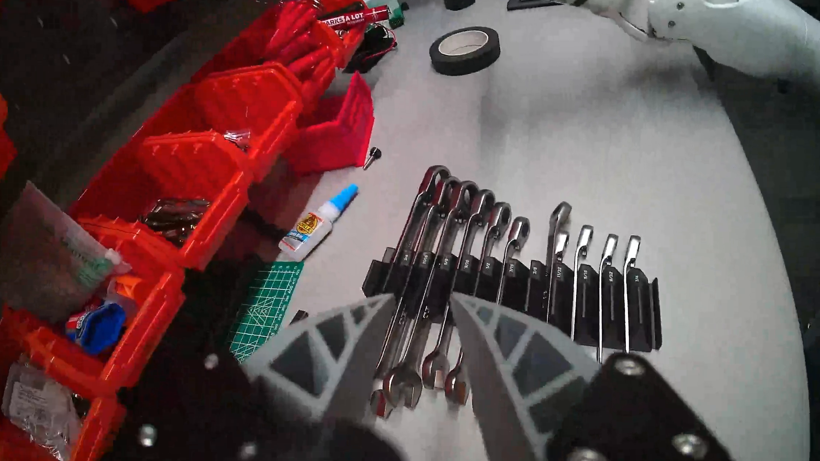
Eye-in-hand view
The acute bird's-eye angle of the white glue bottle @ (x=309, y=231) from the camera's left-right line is 52 deg.
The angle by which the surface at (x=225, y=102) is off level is 82 deg.
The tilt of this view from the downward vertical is 40 deg.
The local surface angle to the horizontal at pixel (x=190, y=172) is 84 deg.
